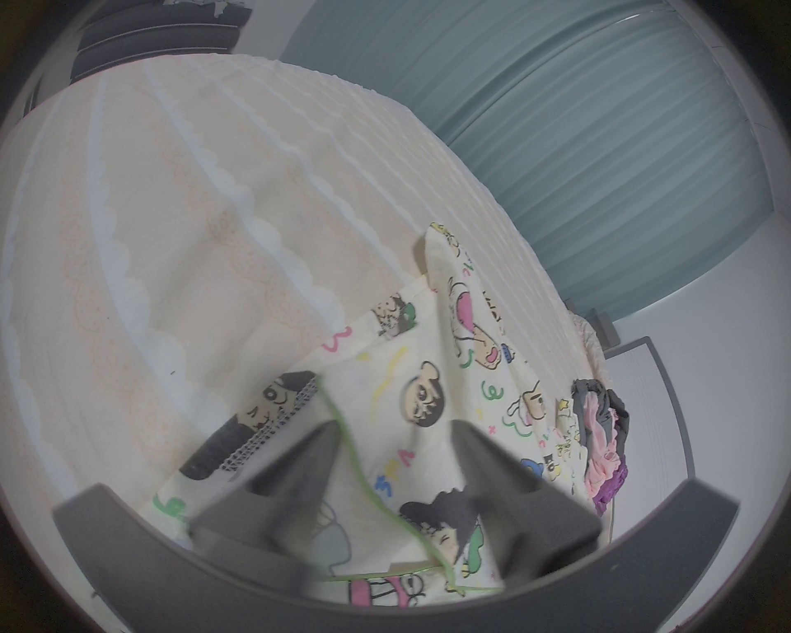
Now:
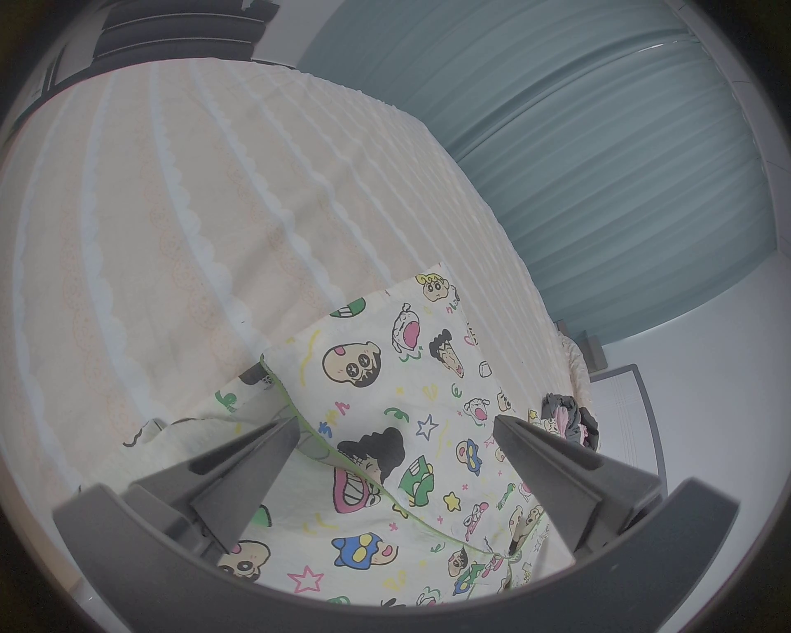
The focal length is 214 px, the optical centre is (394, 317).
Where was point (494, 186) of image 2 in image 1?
[487, 165]
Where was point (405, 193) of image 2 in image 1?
[401, 169]
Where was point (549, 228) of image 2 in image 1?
[548, 204]
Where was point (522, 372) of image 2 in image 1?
[551, 363]
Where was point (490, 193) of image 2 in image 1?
[483, 173]
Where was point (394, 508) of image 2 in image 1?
[448, 589]
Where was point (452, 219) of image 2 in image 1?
[455, 197]
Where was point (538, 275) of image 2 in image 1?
[541, 255]
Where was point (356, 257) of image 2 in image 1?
[351, 244]
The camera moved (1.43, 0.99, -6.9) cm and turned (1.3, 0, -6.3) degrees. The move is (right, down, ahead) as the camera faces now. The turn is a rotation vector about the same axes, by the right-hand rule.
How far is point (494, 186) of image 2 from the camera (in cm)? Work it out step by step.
In image 1: (487, 165)
Lens distortion: too large to triangulate
Depth by eye: about 107.5 cm
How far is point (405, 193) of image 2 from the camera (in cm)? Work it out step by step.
In image 1: (401, 169)
Lens distortion: too large to triangulate
Depth by eye: about 36.3 cm
